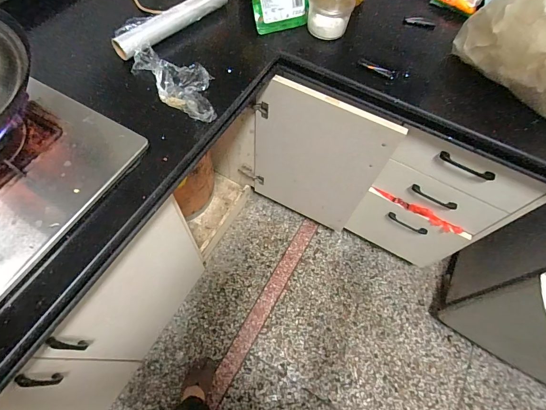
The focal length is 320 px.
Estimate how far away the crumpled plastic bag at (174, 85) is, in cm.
64.8
